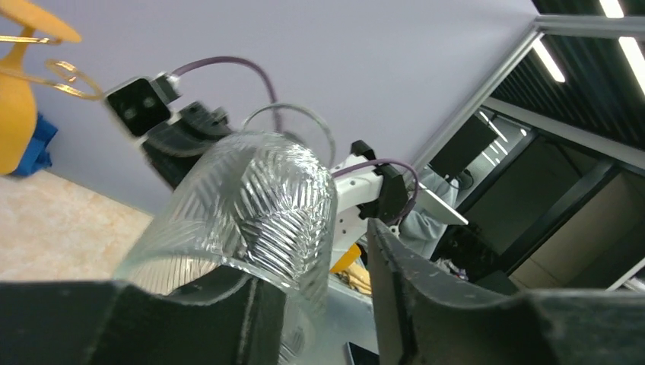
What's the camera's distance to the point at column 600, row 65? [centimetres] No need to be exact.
303
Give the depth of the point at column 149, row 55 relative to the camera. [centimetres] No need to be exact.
67
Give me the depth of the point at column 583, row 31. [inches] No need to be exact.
30
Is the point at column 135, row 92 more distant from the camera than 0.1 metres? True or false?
true
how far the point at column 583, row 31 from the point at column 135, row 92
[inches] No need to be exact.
37
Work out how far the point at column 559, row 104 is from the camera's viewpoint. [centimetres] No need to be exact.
400
